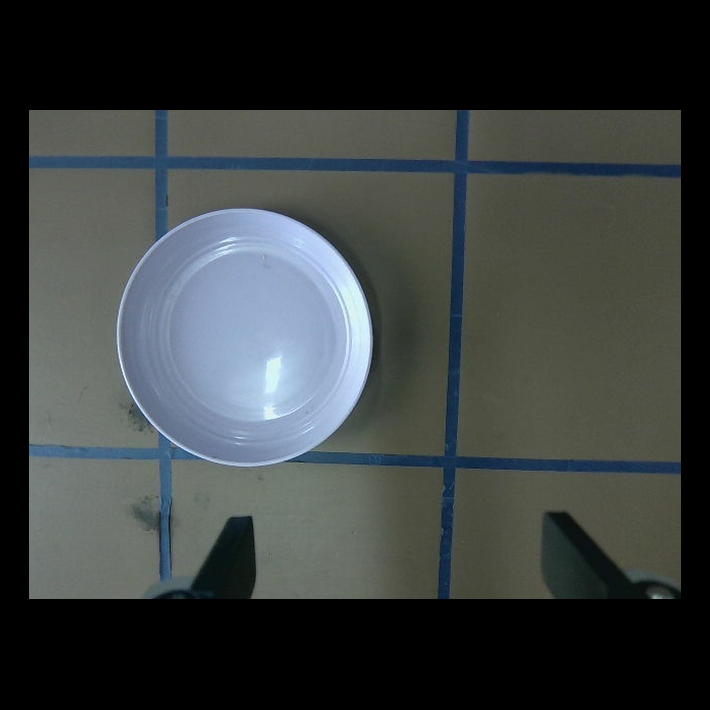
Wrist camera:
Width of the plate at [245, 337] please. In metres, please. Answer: 0.202 metres
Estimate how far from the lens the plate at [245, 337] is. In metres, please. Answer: 0.389 metres
